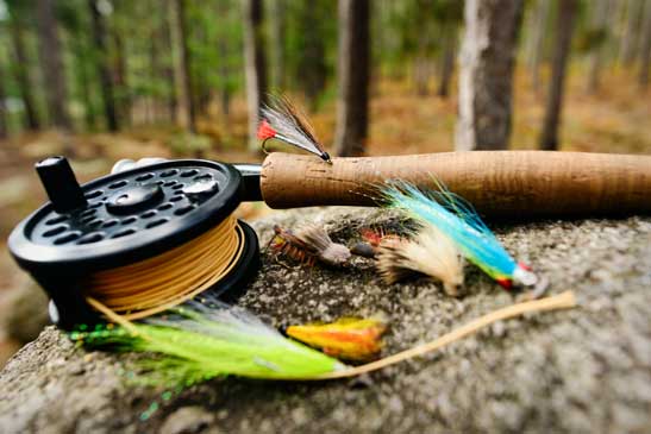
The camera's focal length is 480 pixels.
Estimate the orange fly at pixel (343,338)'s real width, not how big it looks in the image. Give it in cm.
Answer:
About 1.2 centimeters.
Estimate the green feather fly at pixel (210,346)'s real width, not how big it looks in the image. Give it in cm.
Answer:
About 2.3 centimeters.
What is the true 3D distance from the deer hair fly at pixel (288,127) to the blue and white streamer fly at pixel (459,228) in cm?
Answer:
About 8.5 centimeters.
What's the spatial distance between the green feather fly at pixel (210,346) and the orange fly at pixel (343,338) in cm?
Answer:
About 3.9 centimeters.
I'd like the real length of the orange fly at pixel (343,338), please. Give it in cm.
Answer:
About 2.8 centimeters.
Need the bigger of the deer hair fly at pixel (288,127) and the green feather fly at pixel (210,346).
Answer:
The green feather fly.
